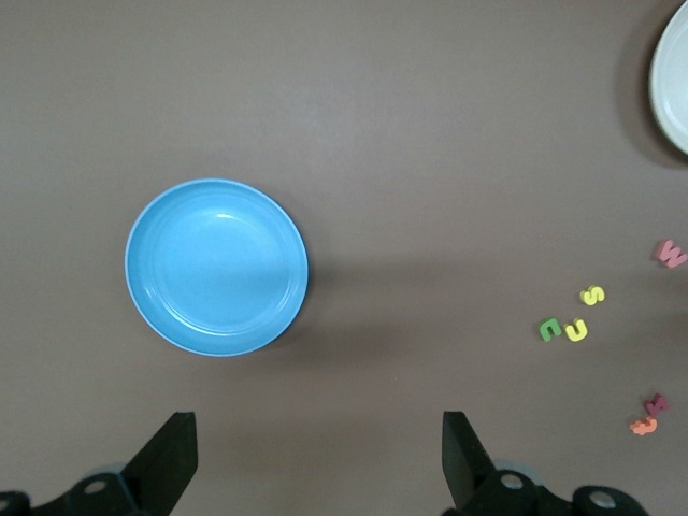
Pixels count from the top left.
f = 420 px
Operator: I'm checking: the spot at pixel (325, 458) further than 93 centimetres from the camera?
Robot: no
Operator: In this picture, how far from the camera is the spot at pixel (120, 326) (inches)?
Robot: 19.0 inches
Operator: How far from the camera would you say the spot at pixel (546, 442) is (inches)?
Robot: 21.1 inches
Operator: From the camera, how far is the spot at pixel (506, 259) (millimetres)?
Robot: 491 millimetres
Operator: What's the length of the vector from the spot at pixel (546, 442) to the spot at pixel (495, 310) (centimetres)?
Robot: 19.6 centimetres
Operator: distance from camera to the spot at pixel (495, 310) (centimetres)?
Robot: 50.1 centimetres
